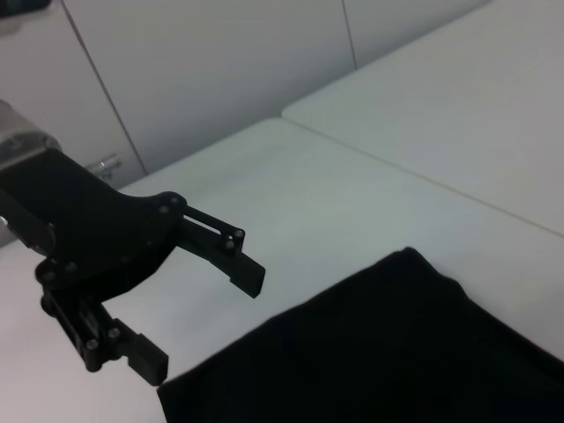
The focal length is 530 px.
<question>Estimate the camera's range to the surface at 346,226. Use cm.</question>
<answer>52.1 cm.</answer>
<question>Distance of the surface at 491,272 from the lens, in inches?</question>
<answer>16.4 in.</answer>
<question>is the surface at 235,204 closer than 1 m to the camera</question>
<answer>Yes.</answer>
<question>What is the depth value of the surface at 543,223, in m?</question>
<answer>0.448 m.</answer>
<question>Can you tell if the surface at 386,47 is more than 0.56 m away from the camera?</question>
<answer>Yes.</answer>
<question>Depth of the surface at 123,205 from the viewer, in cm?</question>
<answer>29.6 cm.</answer>
